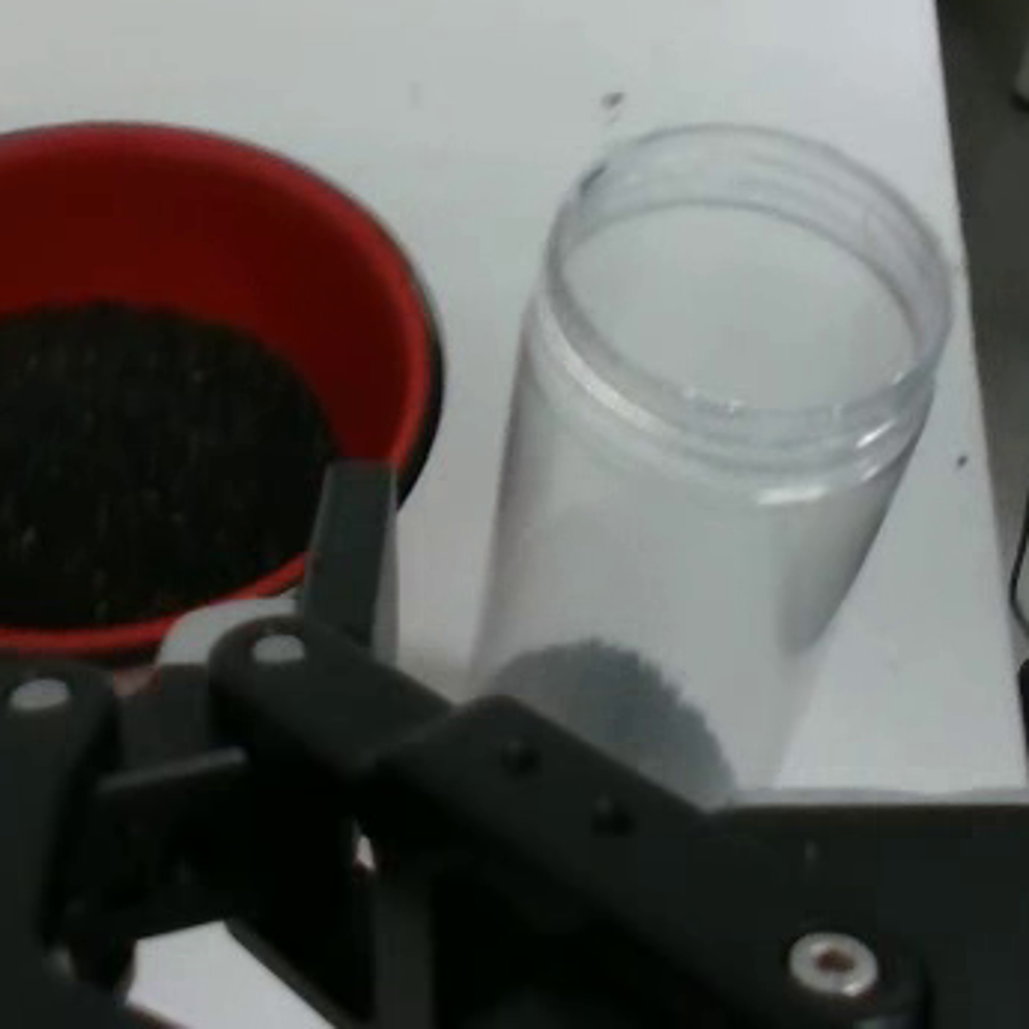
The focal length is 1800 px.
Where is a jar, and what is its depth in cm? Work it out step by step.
Position in the image: (744, 299)
Endpoints: (518, 371), (878, 523)
Size in pixels = sqrt((878 - 518)^2 + (523 - 371)^2) = 391 px
Real size: about 5.9 cm
Distance = focal length * real size / size in pixels = 1800 * 5.9 / 391 = 27.2 cm
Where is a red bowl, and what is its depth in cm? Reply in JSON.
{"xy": [207, 225], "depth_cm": 45.1}
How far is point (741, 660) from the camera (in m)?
0.283
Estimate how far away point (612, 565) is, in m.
0.271
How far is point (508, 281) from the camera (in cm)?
50.6
